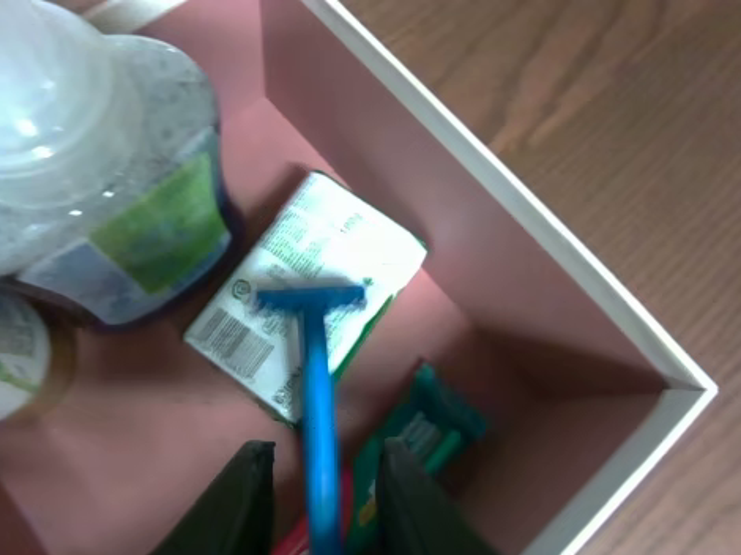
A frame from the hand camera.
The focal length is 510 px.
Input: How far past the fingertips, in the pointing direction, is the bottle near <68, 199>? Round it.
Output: around 4 cm
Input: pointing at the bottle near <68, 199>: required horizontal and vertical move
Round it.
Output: left 6 cm / up 4 cm
